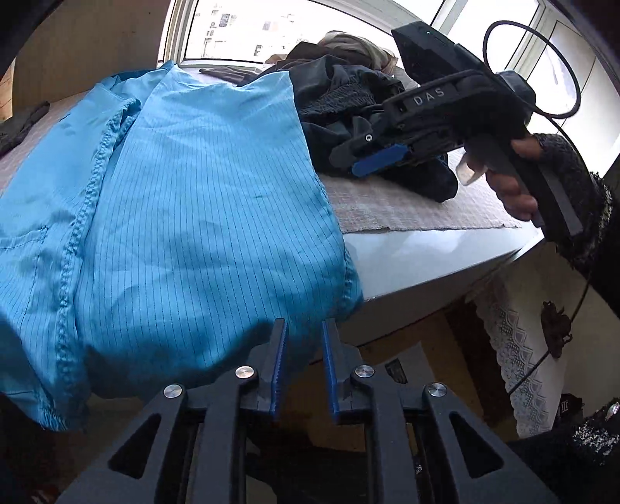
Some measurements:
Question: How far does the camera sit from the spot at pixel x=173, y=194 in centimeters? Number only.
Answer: 18.5

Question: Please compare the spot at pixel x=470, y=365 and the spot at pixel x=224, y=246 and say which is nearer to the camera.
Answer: spot at pixel x=224, y=246

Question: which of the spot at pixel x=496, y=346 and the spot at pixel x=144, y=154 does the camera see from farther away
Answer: spot at pixel x=496, y=346

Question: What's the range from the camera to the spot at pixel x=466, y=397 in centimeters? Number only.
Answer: 69.8

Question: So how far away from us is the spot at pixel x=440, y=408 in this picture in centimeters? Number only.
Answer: 5.9

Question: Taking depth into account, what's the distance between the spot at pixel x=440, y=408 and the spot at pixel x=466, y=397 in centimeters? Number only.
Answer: 102.0

